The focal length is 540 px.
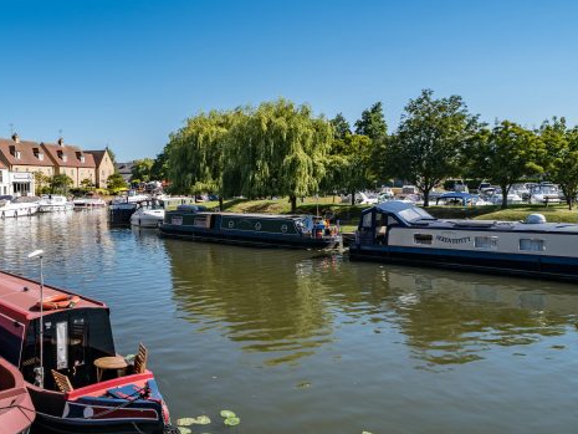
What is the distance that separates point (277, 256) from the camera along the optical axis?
36716 millimetres

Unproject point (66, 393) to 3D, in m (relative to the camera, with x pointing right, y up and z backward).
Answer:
(-4.05, -3.23, -9.45)

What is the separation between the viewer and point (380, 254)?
3451cm

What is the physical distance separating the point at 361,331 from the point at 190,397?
8045 millimetres

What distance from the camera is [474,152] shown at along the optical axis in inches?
1924

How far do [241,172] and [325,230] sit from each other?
12.9 m

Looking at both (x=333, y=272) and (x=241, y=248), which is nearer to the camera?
(x=333, y=272)

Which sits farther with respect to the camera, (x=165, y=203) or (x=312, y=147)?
(x=165, y=203)

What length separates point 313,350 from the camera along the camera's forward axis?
1711 centimetres

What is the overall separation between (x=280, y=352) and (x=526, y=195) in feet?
185

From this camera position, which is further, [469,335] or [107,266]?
[107,266]

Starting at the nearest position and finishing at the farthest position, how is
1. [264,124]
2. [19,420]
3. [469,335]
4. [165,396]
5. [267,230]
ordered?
1. [19,420]
2. [165,396]
3. [469,335]
4. [267,230]
5. [264,124]

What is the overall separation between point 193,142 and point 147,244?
18201 millimetres

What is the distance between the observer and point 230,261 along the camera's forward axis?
115 feet

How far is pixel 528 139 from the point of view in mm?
47466

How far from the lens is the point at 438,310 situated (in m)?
22.9

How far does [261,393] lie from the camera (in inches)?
530

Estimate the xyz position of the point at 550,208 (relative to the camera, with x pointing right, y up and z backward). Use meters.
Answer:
(22.08, 0.72, -49.85)

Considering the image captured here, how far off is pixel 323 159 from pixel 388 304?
94.7ft

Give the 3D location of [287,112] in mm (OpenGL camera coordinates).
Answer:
(-220, 9578, -50323)

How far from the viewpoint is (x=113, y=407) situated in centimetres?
931

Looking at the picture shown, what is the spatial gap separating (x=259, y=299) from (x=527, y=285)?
13.6 meters

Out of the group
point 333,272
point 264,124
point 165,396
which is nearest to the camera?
point 165,396
